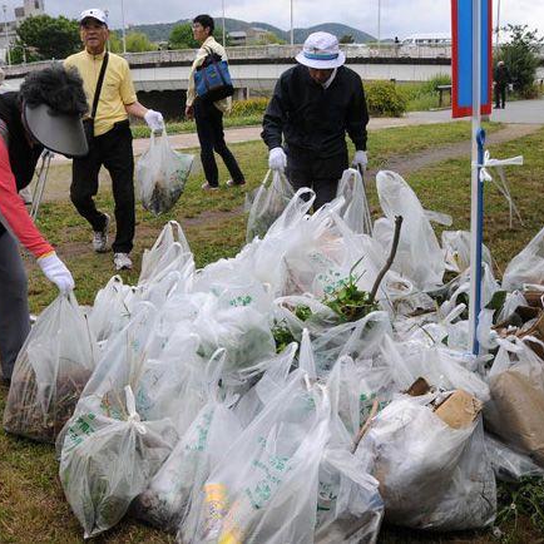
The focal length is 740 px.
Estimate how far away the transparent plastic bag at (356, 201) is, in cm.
390.8
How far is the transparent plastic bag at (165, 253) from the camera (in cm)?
353.3
